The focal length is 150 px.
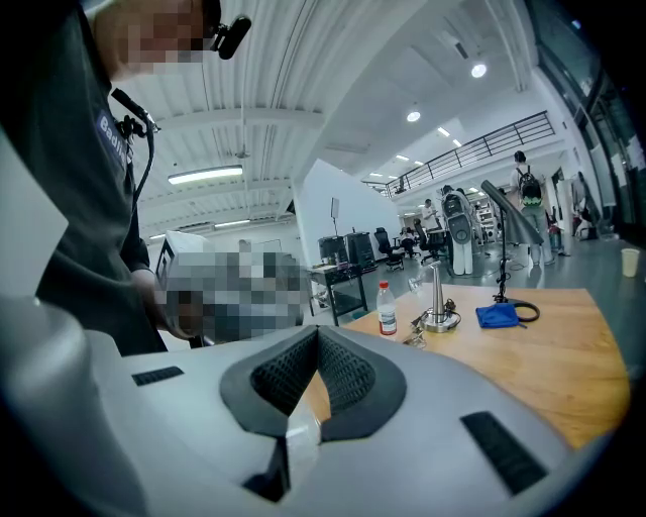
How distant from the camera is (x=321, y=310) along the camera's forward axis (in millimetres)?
2739

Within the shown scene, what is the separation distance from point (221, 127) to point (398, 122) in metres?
3.787

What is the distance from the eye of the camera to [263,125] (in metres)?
1.616

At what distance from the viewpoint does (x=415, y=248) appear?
152.57 inches

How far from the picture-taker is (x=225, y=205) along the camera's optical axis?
12.851 ft

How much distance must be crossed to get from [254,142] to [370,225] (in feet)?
11.090

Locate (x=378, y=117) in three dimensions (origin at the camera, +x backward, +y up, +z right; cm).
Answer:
(-258.7, 306.3, 123.1)

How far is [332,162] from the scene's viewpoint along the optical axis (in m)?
3.914

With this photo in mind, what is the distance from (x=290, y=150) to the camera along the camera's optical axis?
2.340m

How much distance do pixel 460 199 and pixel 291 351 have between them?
248.1 centimetres

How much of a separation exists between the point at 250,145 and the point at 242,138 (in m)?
0.545

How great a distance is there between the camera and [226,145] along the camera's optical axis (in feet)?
5.777

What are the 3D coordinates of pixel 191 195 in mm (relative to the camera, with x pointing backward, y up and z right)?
(-2597, 1316, -2869)

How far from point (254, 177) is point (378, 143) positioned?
10.917ft

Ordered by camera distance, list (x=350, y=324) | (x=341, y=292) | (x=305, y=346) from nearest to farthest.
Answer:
(x=305, y=346) → (x=350, y=324) → (x=341, y=292)

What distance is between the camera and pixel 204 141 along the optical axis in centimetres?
150.7

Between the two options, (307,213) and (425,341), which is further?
(307,213)

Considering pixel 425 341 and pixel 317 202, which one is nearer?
pixel 425 341

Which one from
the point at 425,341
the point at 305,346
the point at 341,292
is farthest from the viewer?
the point at 341,292

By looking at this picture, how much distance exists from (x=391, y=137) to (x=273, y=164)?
3185 millimetres

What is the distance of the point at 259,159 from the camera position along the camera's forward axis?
235.5 cm

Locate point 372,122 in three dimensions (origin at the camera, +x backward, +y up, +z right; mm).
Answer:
(-2726, 3024, 1147)

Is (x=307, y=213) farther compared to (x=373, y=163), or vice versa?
(x=373, y=163)
